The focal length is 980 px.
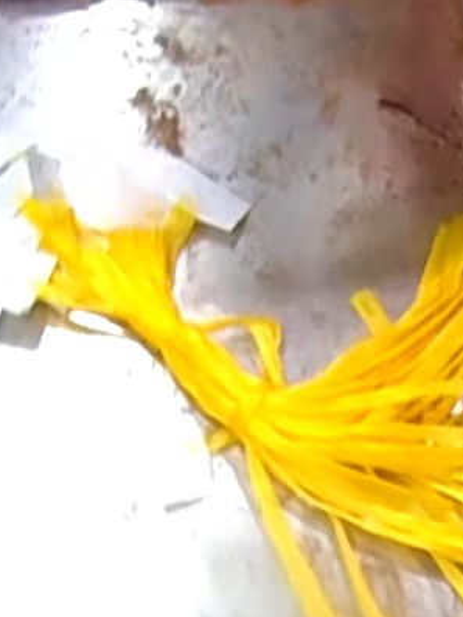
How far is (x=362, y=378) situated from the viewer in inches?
24.37

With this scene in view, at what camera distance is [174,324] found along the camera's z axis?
647 millimetres

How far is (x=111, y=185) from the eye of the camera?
708 millimetres

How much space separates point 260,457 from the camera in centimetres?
60.2

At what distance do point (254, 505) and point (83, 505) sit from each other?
10.8 centimetres

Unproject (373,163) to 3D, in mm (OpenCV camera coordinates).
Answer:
(104, -107, 727)

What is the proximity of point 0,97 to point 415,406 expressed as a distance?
0.41 metres

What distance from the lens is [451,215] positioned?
2.315ft

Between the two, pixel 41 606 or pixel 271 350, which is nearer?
pixel 41 606

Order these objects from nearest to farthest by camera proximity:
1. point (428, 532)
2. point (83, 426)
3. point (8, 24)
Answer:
point (428, 532), point (83, 426), point (8, 24)

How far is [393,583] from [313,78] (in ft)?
1.29

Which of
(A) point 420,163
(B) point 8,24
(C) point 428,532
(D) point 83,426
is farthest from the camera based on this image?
(B) point 8,24

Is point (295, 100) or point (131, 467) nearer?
point (131, 467)

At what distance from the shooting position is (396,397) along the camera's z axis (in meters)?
0.61

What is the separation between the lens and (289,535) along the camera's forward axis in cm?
59.2

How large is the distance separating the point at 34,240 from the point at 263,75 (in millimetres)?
231

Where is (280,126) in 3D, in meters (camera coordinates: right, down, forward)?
(0.037, -0.140, 0.753)

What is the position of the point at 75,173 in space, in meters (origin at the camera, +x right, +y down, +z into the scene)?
(-0.116, -0.101, 0.722)

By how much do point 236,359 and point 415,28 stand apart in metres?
0.34

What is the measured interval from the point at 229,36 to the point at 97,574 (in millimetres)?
435

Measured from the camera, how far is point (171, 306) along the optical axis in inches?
26.03

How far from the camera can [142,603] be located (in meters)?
0.58

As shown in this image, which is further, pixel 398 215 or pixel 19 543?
pixel 398 215
